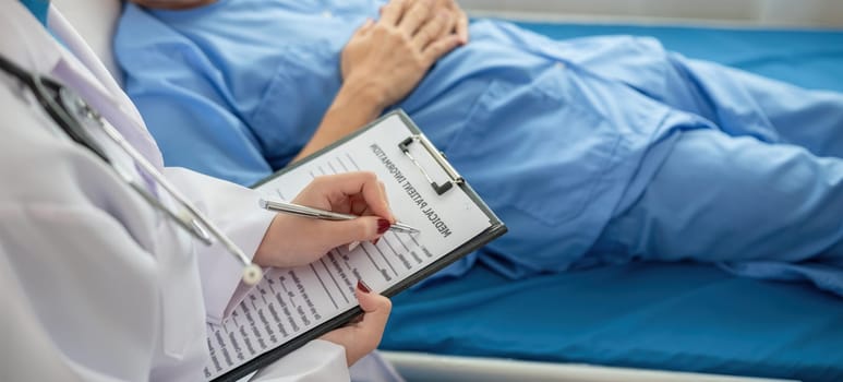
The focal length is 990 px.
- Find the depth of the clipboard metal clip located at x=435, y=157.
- 86.7 centimetres
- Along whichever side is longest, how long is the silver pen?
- 12.9 centimetres
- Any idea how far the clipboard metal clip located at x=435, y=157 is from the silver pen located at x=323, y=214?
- 12.7 centimetres
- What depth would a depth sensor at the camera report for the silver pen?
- 79.3 centimetres
